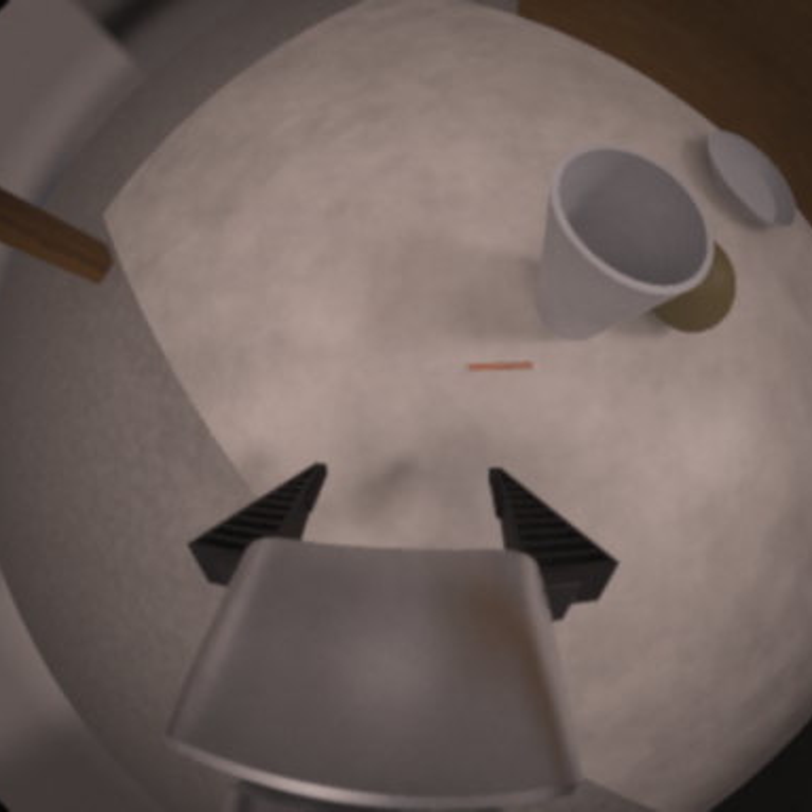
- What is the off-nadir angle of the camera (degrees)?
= 11
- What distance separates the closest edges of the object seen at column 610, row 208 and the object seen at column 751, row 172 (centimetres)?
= 16
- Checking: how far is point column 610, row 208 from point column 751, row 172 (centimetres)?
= 25
